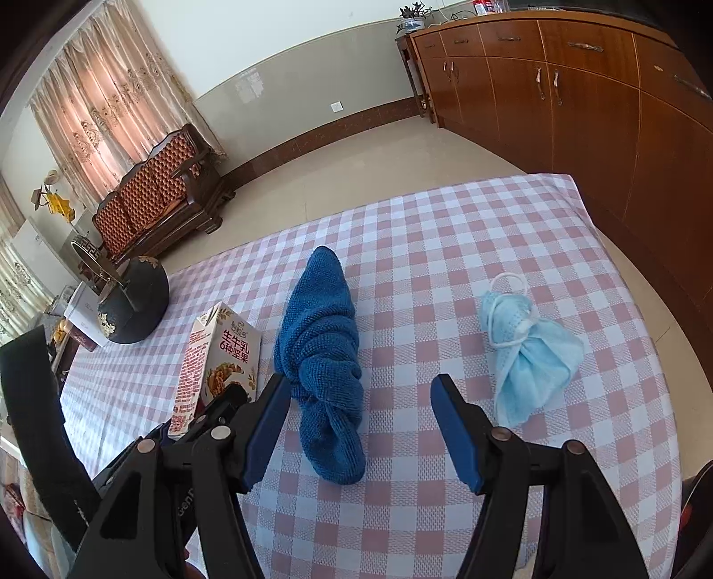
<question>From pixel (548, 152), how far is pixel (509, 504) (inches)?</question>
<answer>That's roughly 46.8 inches.</answer>
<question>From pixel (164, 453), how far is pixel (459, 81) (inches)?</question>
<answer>That's roughly 67.5 inches.</answer>
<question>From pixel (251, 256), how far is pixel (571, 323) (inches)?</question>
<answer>That's roughly 13.7 inches.</answer>
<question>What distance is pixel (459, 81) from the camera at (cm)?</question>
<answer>103.7 centimeters or so.</answer>
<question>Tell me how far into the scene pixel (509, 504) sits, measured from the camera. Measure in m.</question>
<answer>Looks like 0.046 meters.</answer>
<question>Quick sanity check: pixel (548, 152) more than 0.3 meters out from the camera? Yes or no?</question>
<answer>yes</answer>
